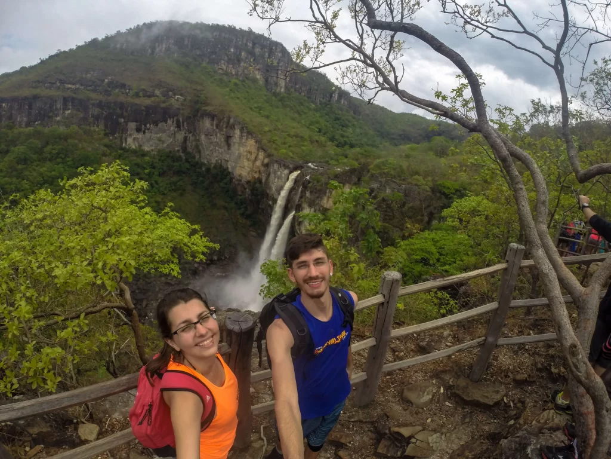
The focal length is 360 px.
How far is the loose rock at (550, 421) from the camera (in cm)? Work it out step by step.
Endpoints: (533, 420), (567, 420)
Physical size ≈ 26.5 cm
Apparent size = 567 - 533 = 34 px
Distance from the camera = focal length × physical size / apparent size = 360 × 26.5 / 34 = 280.6 cm
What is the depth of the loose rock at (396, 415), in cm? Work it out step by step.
Endpoints: (384, 412), (407, 418)
Physical size ≈ 21.9 cm
Apparent size = √((407 - 384)² + (418 - 412)²) = 24 px
Distance from the camera = focal length × physical size / apparent size = 360 × 21.9 / 24 = 328.5 cm
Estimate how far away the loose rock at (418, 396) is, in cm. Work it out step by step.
Endpoints: (402, 393), (433, 393)
Physical size ≈ 30.9 cm
Apparent size = 433 - 402 = 31 px
Distance from the camera = focal length × physical size / apparent size = 360 × 30.9 / 31 = 358.8 cm
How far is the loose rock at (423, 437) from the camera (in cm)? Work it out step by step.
Endpoints: (414, 434), (434, 434)
Physical size ≈ 16.9 cm
Apparent size = 434 - 414 = 20 px
Distance from the camera = focal length × physical size / apparent size = 360 × 16.9 / 20 = 304.2 cm
